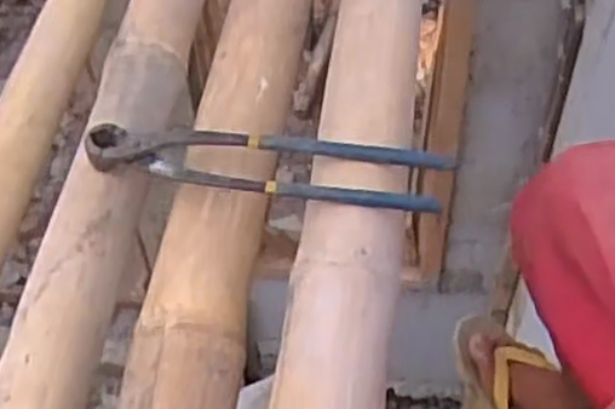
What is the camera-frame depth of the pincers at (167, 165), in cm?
55.6
